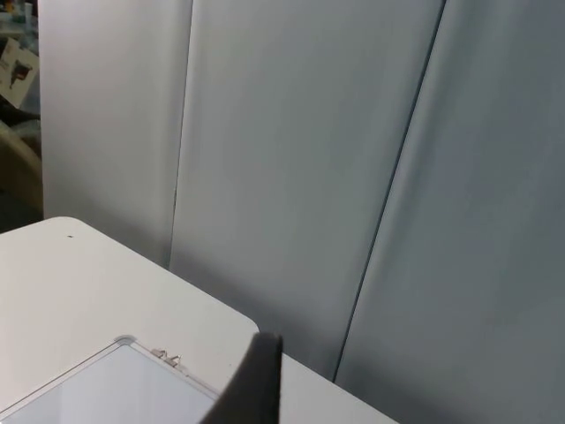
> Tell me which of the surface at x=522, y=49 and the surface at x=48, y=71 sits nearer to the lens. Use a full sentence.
Between the surface at x=48, y=71 and the surface at x=522, y=49, the nearer to the camera turns out to be the surface at x=522, y=49.
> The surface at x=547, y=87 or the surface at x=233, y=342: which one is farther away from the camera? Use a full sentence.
Comparing the surface at x=547, y=87 with the surface at x=233, y=342, the object at greater depth is the surface at x=233, y=342.
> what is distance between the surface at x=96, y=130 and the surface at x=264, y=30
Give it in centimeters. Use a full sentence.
The 3D distance between the surface at x=96, y=130 and the surface at x=264, y=30 comes to 45.3 cm.
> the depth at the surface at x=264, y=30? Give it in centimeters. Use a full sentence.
From where the picture was taken, the surface at x=264, y=30 is about 75.3 cm away.
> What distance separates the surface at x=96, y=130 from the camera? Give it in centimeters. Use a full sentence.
Measured from the camera, the surface at x=96, y=130 is 104.8 cm away.
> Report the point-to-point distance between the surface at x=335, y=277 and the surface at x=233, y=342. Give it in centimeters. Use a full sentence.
A string stretched from the surface at x=335, y=277 to the surface at x=233, y=342 would measure 19.1 cm.
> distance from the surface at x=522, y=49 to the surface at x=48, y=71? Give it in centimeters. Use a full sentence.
Between the surface at x=522, y=49 and the surface at x=48, y=71, the distance is 87.6 cm.
